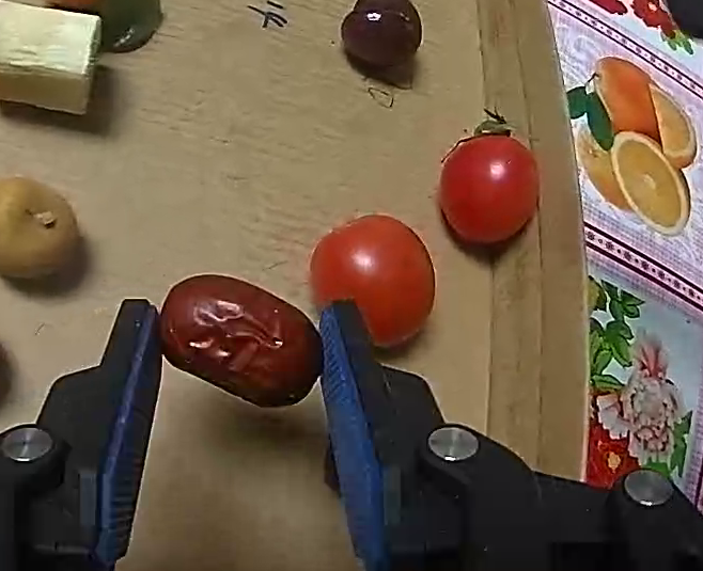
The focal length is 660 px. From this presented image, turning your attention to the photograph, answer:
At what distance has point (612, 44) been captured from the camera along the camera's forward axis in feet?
0.96

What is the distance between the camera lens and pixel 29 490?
0.07 meters

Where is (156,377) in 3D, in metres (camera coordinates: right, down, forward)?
(-0.034, 0.017, 0.113)

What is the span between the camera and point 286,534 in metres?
0.17

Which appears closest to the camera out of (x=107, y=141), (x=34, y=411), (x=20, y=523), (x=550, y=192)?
(x=20, y=523)

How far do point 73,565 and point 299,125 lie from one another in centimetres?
16.5

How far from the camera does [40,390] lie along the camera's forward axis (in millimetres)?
155

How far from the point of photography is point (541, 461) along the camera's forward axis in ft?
0.58

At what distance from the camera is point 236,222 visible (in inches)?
7.49

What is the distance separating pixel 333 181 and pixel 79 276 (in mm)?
84

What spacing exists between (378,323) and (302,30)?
117 millimetres

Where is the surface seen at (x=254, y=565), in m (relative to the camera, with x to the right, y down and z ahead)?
(-0.022, 0.074, 0.161)

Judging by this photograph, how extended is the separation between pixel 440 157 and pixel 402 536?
0.17 m

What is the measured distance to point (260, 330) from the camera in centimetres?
12.0

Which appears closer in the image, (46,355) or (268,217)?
(46,355)

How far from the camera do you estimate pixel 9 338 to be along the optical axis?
15.6cm

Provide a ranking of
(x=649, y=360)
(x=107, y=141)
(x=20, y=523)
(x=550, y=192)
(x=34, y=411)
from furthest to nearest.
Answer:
(x=649, y=360), (x=550, y=192), (x=107, y=141), (x=34, y=411), (x=20, y=523)

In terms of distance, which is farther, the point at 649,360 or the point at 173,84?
the point at 649,360

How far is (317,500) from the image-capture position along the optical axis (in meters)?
0.17

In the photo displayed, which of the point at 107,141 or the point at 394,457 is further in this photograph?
the point at 107,141

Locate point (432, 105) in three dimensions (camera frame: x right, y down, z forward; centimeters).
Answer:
(3.0, -6.5, 23.4)

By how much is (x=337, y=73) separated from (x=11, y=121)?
112 millimetres

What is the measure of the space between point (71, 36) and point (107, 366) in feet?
0.35
